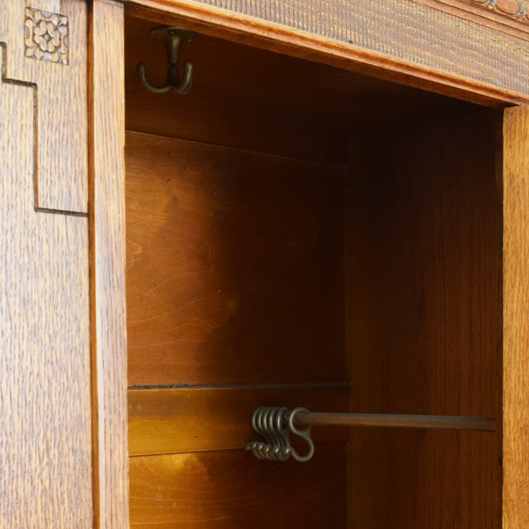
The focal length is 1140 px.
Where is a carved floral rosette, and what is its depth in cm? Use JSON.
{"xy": [46, 36], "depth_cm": 98.7}
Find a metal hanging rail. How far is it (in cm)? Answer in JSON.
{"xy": [287, 423], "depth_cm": 146.2}
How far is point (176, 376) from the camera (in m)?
1.455
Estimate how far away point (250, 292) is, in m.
1.530
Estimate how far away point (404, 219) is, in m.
1.614
